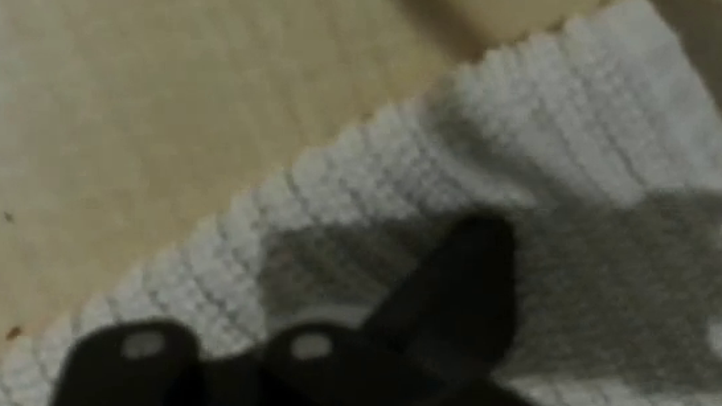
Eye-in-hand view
> The spot at (230, 24) — depth (centimetres)? Just the number.
14.9
> Find the distance between the spot at (154, 283) and the spot at (230, 24). Answer in centimetres. Just the number.
4.0
> Measure how far the spot at (598, 135) and the spot at (569, 126) are from each other. Answer in centimetres. Just the number.
0.4
